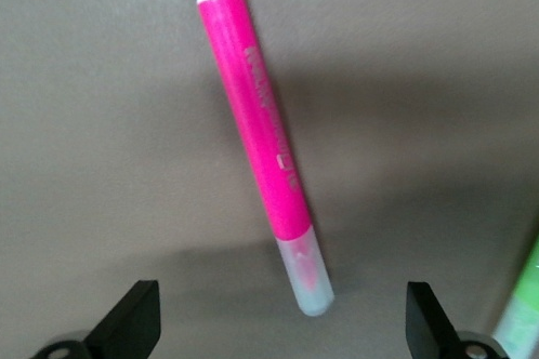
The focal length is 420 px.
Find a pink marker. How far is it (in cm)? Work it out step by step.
Pixel: (224, 12)
Edge pixels: (247, 152), (286, 139)
Size in pixels = √((286 − 247)² + (152 − 139)²) = 41 px
True size ≈ 1.5 cm
Depth = focal length × true size ÷ size in pixels = 420 × 1.5 ÷ 41 = 15.4 cm
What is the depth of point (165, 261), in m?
0.18
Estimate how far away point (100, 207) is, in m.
0.17
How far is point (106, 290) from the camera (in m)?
0.18
